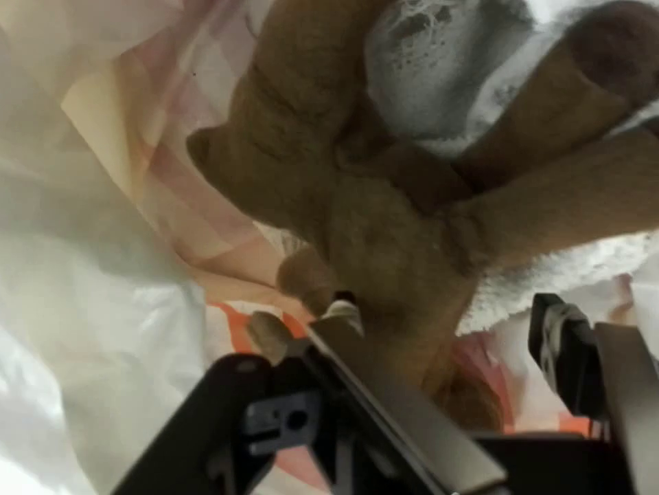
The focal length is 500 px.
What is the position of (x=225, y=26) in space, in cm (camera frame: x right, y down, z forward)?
(-4.7, -10.0, 23.0)

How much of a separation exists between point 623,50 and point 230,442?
0.452 ft

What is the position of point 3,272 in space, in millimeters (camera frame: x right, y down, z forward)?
(-95, 7, 151)

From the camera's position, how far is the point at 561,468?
0.084 metres

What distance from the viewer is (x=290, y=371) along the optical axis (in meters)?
0.120

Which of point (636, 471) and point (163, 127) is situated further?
point (163, 127)

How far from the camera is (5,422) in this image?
14.8 cm

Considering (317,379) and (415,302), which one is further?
(415,302)

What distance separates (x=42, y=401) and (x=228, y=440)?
9.1 centimetres

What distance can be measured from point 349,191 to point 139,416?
10.5 centimetres

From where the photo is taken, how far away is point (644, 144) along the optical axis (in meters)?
0.128

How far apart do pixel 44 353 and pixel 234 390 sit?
87mm

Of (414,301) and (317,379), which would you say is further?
(414,301)

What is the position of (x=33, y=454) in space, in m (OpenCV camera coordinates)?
(-0.087, 0.061, 0.152)

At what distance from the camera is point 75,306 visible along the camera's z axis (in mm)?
166

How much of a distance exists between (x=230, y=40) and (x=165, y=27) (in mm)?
32

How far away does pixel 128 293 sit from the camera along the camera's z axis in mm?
175

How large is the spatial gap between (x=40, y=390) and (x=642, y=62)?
192 millimetres

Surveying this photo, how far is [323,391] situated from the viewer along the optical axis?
0.366 feet

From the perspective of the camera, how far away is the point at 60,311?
162mm

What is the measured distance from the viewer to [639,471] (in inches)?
2.86

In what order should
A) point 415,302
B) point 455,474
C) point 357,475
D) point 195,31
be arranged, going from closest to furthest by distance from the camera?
point 455,474 < point 357,475 < point 415,302 < point 195,31

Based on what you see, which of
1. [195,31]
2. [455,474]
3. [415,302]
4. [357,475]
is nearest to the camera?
[455,474]
